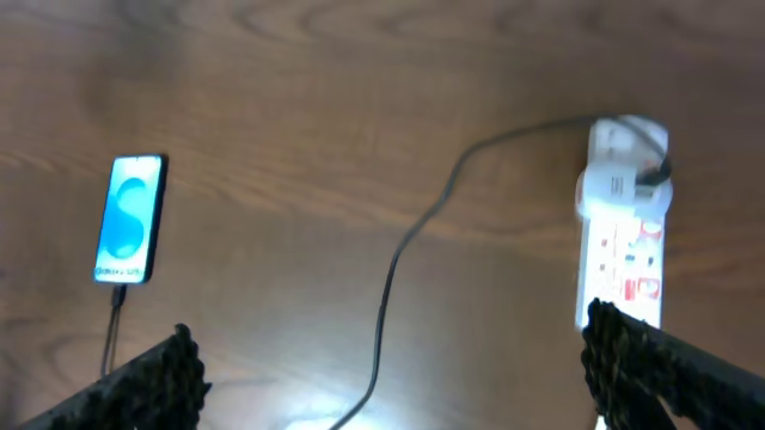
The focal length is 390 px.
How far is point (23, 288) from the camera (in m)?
0.49
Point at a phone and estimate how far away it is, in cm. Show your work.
Pixel: (139, 171)
Edges: (121, 282), (140, 156)
Size in pixels = sqrt((140 - 121)^2 + (282 - 156)^2) = 127 px
True size ≈ 15.5 cm
Distance from the camera = focal length * true size / size in pixels = 390 * 15.5 / 127 = 47.6 cm
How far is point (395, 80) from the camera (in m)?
0.45
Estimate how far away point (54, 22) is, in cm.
56.6
